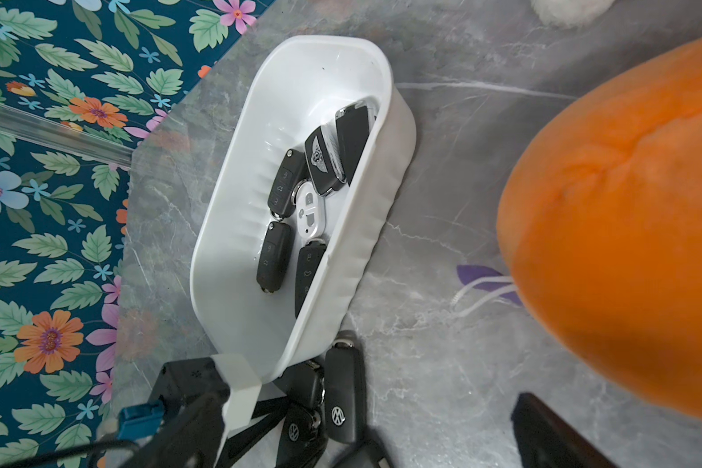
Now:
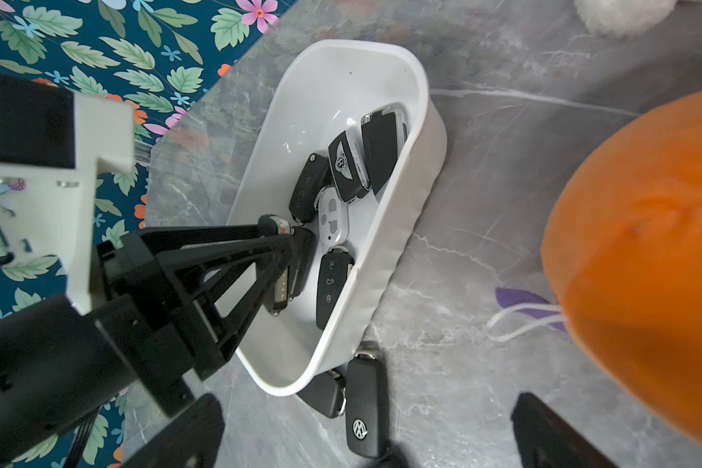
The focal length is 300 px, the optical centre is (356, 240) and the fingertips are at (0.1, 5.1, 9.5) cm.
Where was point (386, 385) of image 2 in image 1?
[363, 372]
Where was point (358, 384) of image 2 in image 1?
[336, 372]
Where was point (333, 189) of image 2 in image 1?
[310, 183]
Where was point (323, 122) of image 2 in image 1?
[299, 118]
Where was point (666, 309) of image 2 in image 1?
[591, 265]
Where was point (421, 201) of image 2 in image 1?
[393, 191]
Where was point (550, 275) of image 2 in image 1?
[502, 248]
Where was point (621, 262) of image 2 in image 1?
[553, 226]
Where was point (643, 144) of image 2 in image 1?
[575, 118]
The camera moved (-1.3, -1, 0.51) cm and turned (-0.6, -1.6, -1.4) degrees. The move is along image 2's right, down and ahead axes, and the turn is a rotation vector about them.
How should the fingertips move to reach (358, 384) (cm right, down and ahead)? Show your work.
Match in image 1: (336, 372)
Lens distortion: small
Corrected for the turn = (336, 372) rotated by (0.6, 1.6, 1.4) degrees = (341, 368)
Shift in x = 341 - 358 = -17 px
Pixels from centre = 341 - 356 = -15 px
Depth = (focal length * move right - pixels from centre * move ahead) / shift = (300 * (-1.3) - (-15) * 0.51) / (-17) = (-390 - (-7.65)) / (-17) = -382.35 / (-17) = 22.5 cm
Right of the camera: about 0.2 cm
Down from the camera: about 10.1 cm
From the fingertips = (right, down, depth) - fingertips = (0.2, 10.1, 22.5) - (0.1, 5.1, 9.5) = (0.1, 5.0, 13.0) cm
If I closed now, would that point be between the fingertips? no
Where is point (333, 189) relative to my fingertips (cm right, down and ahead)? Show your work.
Match in image 1: (310, 183)
Lens distortion: small
Corrected for the turn = (310, 183) rotated by (0.6, 1.6, 1.4) degrees = (320, 179)
Shift in x = 320 - 333 = -13 px
Pixels from centre = 320 - 356 = -36 px
Depth = (focal length * move right - pixels from centre * move ahead) / shift = (300 * (-1.3) - (-36) * 0.51) / (-13) = (-390 - (-18.36)) / (-13) = -371.64 / (-13) = 28.6 cm
Right of the camera: about -2.1 cm
Down from the camera: about -4.5 cm
From the fingertips = (right, down, depth) - fingertips = (-2.1, -4.5, 28.6) - (0.1, 5.1, 9.5) = (-2.2, -9.6, 19.1) cm
If I closed now, would that point be between the fingertips? no
